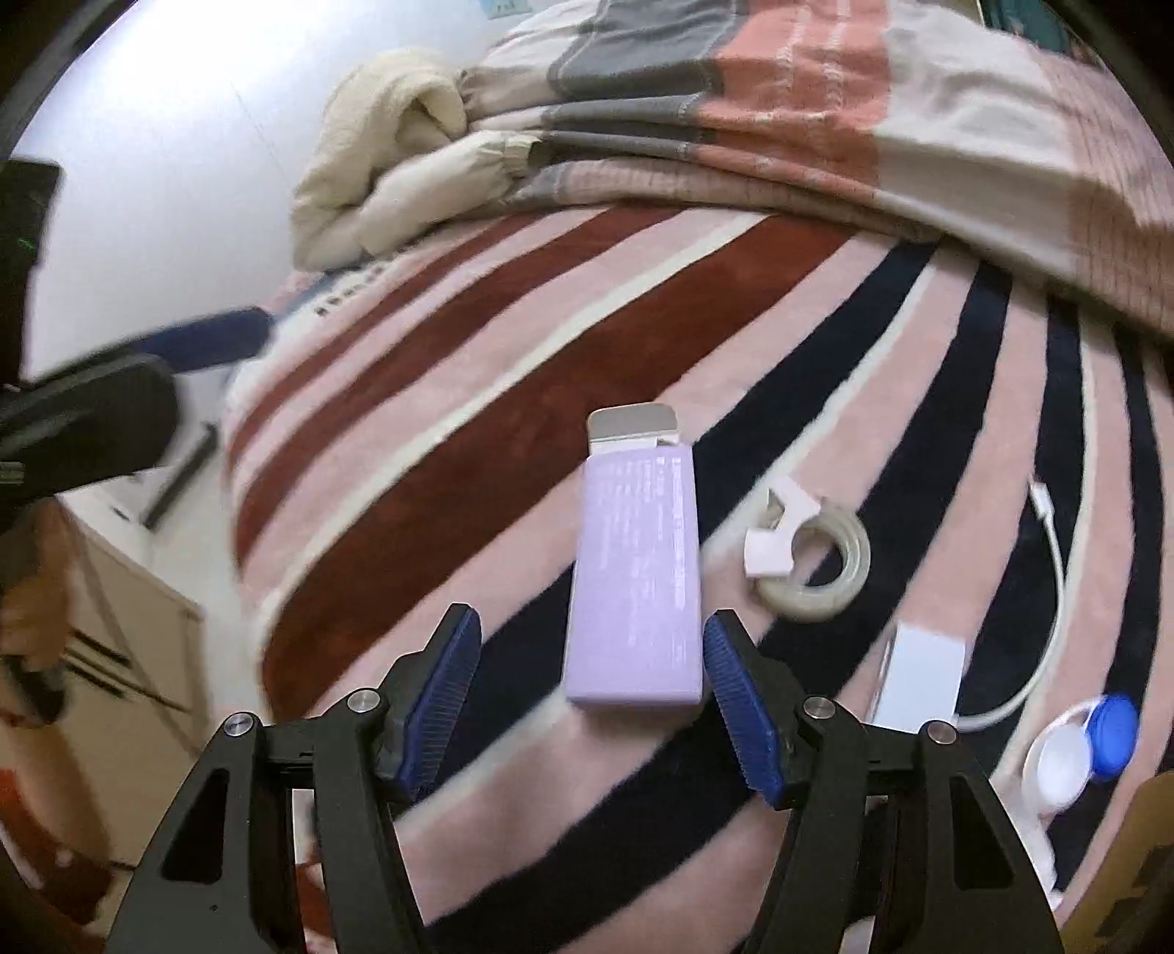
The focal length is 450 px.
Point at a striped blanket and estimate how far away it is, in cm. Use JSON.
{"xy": [409, 439], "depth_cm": 23.6}
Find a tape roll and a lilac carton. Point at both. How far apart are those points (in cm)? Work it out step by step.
Tape roll: pixel (797, 601), depth ≈ 12.7 cm
Lilac carton: pixel (633, 630), depth ≈ 11.7 cm
Difference in the image plane ≈ 5.3 cm
Depth difference = 12.7 − 11.7 = 1.0 cm
Straight-line distance = √(difference in the image plane² + depth difference²) = √(5.3² + 1.0²) = 5.4 cm
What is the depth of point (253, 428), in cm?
33.6
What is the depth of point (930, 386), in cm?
16.5
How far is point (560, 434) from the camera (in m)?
0.205
